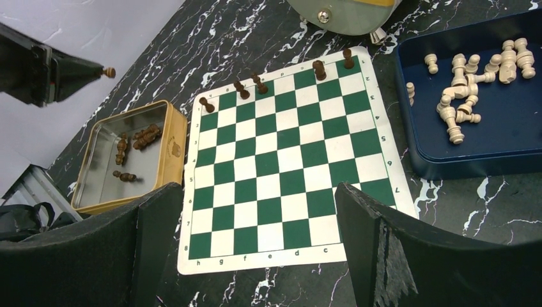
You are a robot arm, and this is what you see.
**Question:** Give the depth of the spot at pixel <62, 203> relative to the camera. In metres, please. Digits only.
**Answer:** 0.566

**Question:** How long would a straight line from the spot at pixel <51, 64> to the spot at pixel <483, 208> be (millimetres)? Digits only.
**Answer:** 527

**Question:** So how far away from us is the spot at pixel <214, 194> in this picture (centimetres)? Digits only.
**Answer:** 43.9

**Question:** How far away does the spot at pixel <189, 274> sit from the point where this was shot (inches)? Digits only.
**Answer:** 15.6

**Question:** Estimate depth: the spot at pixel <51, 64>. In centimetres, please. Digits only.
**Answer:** 32.5

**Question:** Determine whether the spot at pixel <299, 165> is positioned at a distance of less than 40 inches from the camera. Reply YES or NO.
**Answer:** YES

